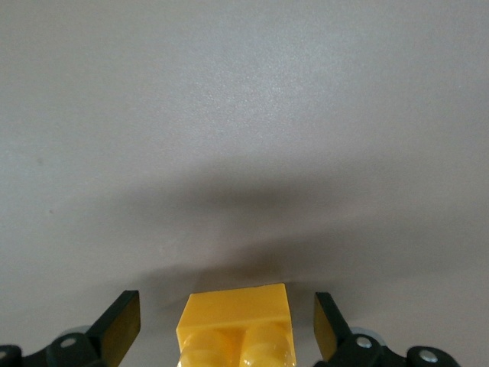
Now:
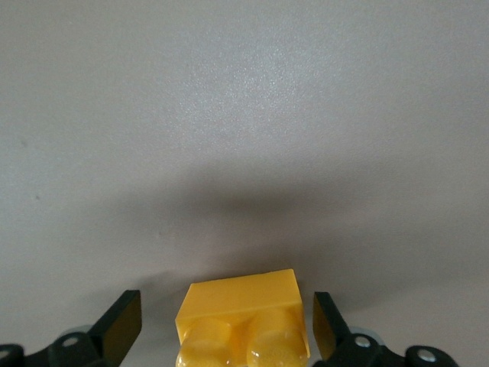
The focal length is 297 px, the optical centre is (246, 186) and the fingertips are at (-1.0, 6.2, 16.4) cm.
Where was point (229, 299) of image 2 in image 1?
[225, 311]
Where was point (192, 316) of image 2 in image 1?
[192, 326]
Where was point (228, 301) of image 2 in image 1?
[224, 313]
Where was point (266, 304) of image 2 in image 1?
[258, 318]
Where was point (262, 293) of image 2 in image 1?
[255, 307]
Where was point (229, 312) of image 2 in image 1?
[225, 324]
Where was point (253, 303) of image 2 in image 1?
[247, 316]
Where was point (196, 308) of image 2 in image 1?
[195, 318]
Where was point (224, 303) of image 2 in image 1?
[220, 314]
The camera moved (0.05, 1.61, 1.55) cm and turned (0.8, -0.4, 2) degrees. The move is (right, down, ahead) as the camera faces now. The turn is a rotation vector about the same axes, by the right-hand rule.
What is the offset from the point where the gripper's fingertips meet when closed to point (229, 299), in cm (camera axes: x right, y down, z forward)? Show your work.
Match in image 1: (225, 311)
Lens distortion: small
Without the rotation = (225, 311) rotated by (-0.8, 0.4, -2) degrees = (231, 316)
Shift in y = 316 - 299 = 17 px
Pixels from centre = 316 - 186 = 130 px
Depth = (focal length · move down - pixels from centre · move ahead) / shift = (297 · 1.61 - 130 · 1.55) / 17 = (478.17 - 201.5) / 17 = 276.67 / 17 = 16.3 cm
Right of the camera = (x - centre x) · depth / focal length = (229 - 246) · 16.3 / 297 = -0.9 cm
Down from the camera = (y - centre y) · depth / focal length = (299 - 186) · 16.3 / 297 = 6.2 cm
From the fingertips = (right, down, depth) - fingertips = (-0.9, 6.2, 16.3) - (-1.0, 6.2, 16.4) = (0.1, 0.0, -0.1) cm
Is that point where the fingertips would close? yes
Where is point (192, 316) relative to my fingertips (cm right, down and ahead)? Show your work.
Match in image 1: (192, 326)
Lens distortion: small
Without the rotation = (192, 326) rotated by (-0.8, 0.4, -2) degrees = (199, 333)
Shift in y = 333 - 316 = 17 px
Pixels from centre = 333 - 186 = 147 px
Depth = (focal length · move down - pixels from centre · move ahead) / shift = (297 · 1.61 - 147 · 1.55) / 17 = (478.17 - 227.85) / 17 = 250.32 / 17 = 14.7 cm
Right of the camera = (x - centre x) · depth / focal length = (192 - 246) · 14.7 / 297 = -2.7 cm
Down from the camera = (y - centre y) · depth / focal length = (316 - 186) · 14.7 / 297 = 6.4 cm
From the fingertips = (right, down, depth) - fingertips = (-2.7, 6.4, 14.7) - (-1.0, 6.2, 16.4) = (-1.7, 0.2, -1.7) cm
Is that point where the fingertips would close? yes
